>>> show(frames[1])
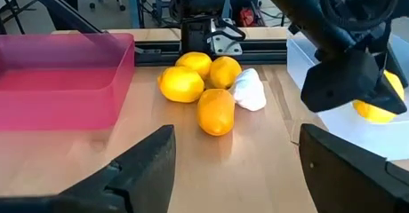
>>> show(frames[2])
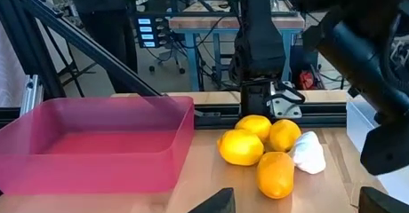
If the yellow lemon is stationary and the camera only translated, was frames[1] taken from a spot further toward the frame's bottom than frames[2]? yes
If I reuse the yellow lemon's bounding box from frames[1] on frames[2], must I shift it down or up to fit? down
